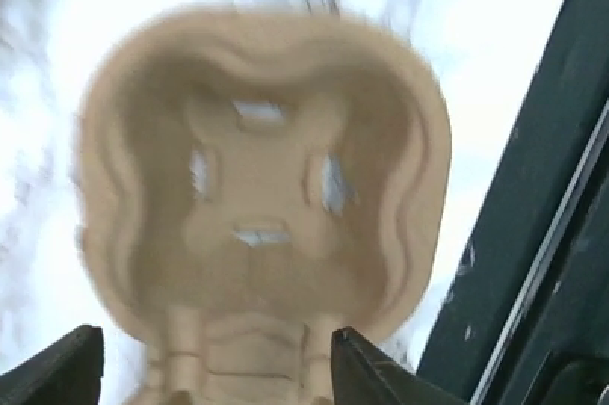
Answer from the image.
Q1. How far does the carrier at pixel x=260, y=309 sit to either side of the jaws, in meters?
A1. 0.013 to the right

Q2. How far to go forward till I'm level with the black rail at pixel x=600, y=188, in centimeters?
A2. 7.4

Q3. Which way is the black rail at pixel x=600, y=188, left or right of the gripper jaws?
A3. right

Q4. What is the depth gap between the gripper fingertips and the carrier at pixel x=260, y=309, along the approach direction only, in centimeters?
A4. 3.1

